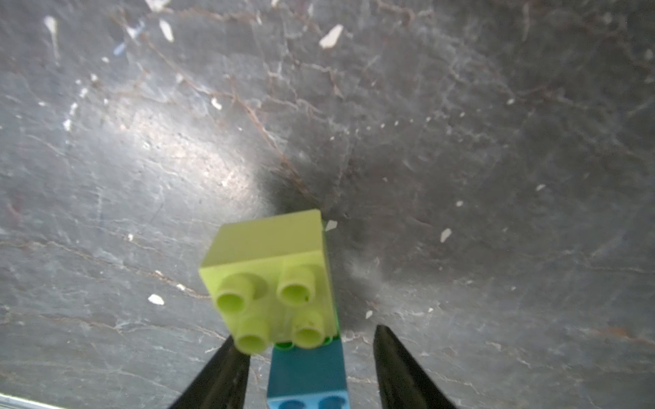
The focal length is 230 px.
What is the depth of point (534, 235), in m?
0.10
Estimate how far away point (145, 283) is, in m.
0.11
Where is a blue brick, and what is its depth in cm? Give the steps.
Pixel: (308, 384)
Edge pixels: (269, 383), (345, 373)
Size in pixels = √((345 - 269)² + (383 - 373)²) = 77 px
Physical size ≈ 3.1 cm
Depth = focal length × physical size / size in pixels = 230 × 3.1 / 77 = 9.3 cm
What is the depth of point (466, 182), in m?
0.09
